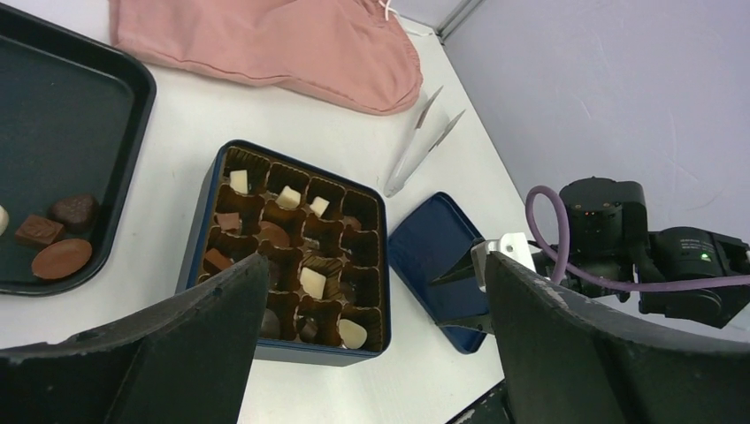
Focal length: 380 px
Prompt: Compute the lateral displacement of the black tray at (76, 87) from the center of the fingertips.
Response: Left: 27.3 cm.

Prompt: The blue lid left of the gripper? (Y/N)
Response: N.

Prompt: Along the tool's pointing axis, how far past the tip is the chocolate at (64, 258)?
Response: Around 6.8 cm.

Prompt: What's the remaining forward stroke to the blue lid?
Response: Around 23.4 cm.

